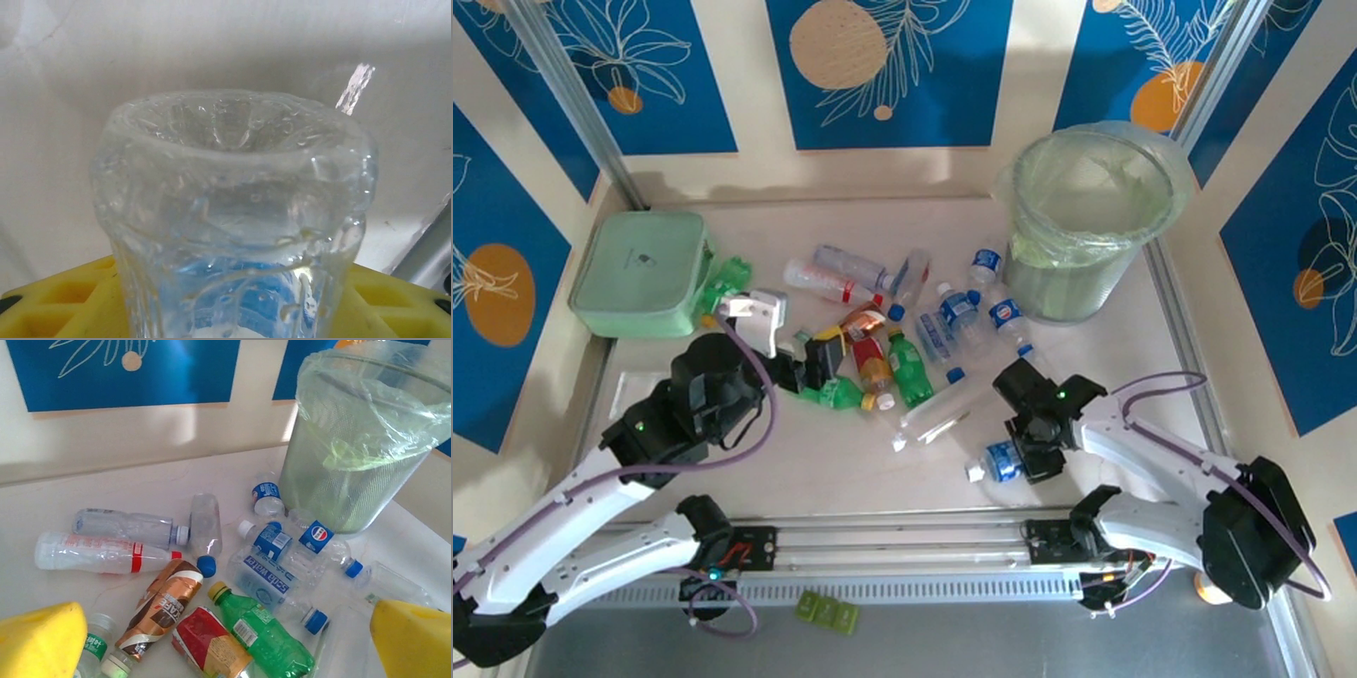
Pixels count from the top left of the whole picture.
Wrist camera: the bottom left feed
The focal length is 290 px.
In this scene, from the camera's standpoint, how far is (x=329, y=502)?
519 millimetres

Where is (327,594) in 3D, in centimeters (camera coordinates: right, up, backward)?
(16.9, -14.3, -47.6)

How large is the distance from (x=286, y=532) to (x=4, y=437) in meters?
0.55

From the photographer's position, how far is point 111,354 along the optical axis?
50.8 centimetres

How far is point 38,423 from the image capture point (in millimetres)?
527

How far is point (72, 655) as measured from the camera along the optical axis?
0.09m

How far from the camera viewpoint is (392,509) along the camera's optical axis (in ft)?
2.26

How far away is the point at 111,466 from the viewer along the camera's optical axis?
65.5 centimetres

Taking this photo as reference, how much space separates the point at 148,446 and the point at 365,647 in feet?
1.87

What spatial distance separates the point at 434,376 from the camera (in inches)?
20.33

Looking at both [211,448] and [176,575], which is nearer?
[176,575]

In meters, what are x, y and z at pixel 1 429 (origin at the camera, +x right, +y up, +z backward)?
(-0.401, 0.143, -0.507)

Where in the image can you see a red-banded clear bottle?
(98, 552)

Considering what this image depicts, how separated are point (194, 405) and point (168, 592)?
44.4 centimetres

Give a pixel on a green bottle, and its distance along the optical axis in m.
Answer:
(263, 634), 0.350 m

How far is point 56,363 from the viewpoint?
1.576 feet

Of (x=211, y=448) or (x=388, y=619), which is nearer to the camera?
(x=388, y=619)

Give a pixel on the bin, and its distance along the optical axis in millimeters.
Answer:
(339, 480), 482 millimeters

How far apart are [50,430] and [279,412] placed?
55.2cm

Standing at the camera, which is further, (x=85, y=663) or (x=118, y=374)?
(x=118, y=374)
